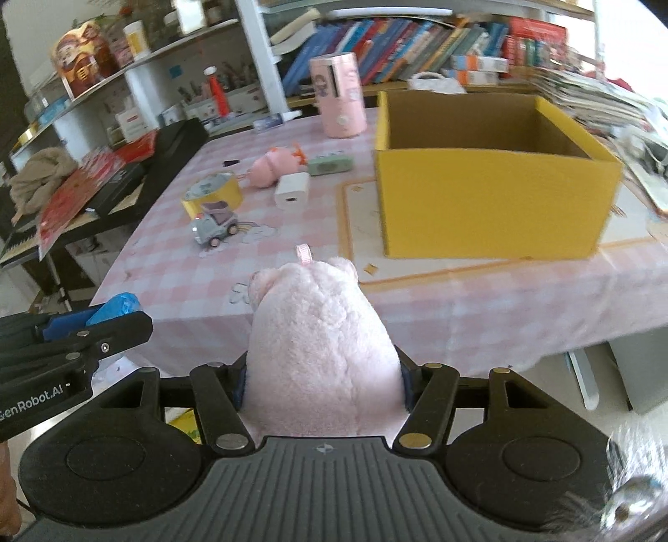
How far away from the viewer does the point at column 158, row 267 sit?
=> 38.8 centimetres
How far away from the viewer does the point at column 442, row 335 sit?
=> 30.2 centimetres
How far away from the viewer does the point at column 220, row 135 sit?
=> 77.3 centimetres
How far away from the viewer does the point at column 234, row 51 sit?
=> 78.6 centimetres
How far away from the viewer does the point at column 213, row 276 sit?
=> 35.0 centimetres
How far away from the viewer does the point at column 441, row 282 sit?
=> 27.8 centimetres
